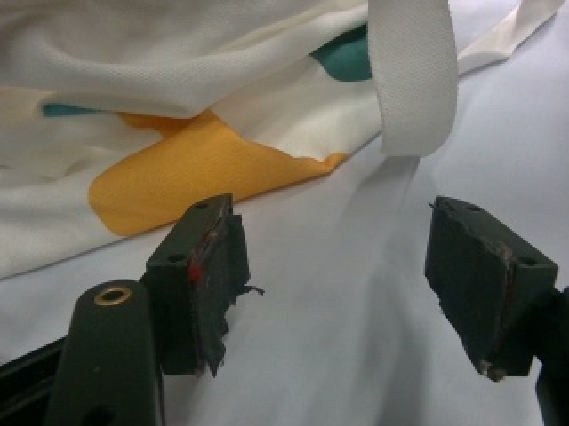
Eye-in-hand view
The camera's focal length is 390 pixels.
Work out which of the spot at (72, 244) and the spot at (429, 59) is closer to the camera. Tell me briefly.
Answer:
Should be the spot at (429, 59).
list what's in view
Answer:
A white fabric with orange and teal patches, a whitish strap or band, a pale flat surface, and the dark gripper with its two worn jaws.
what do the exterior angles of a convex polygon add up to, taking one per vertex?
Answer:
They always add up to 360 degrees.
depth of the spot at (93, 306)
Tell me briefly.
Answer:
Estimated at 66 mm.
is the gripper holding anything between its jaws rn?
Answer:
No, there's nothing between the jaws.
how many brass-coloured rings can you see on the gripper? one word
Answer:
One
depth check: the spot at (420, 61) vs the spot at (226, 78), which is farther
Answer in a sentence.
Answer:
The more distant is the spot at (226, 78).
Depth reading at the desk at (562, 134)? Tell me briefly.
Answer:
Roughly 167 mm.
